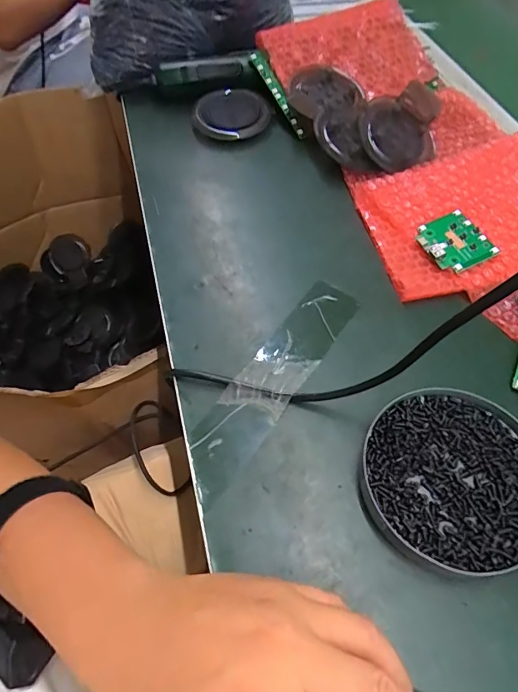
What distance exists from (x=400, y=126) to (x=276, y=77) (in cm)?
15.1

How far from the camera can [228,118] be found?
0.505 meters

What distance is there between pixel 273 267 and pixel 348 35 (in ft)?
1.128

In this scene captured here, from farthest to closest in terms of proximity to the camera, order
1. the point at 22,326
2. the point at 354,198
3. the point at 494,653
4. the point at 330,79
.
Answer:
the point at 22,326, the point at 330,79, the point at 354,198, the point at 494,653

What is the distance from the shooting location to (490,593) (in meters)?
0.256

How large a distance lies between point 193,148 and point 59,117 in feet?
1.349

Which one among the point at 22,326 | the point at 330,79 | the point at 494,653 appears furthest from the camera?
the point at 22,326

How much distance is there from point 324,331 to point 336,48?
0.385 m

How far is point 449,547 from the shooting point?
25.3 centimetres

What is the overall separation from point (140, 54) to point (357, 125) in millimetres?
299

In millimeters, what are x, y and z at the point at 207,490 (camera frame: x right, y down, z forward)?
(-34, 95, 291)

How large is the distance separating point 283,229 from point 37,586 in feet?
1.099

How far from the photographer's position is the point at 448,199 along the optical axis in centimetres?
41.3

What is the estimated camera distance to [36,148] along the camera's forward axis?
81.0 centimetres

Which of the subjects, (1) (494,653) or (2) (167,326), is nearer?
(1) (494,653)

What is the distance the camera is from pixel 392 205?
1.344 ft

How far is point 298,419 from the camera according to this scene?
0.317 m

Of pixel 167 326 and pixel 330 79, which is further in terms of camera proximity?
pixel 330 79

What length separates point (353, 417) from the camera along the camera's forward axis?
1.030 ft

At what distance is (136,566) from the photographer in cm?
24.0

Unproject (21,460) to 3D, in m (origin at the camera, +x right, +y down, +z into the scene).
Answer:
(-0.179, 0.086, 0.333)

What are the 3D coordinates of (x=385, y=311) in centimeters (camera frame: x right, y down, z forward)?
(10.5, -2.9, 36.8)

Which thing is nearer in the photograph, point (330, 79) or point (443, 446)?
point (443, 446)
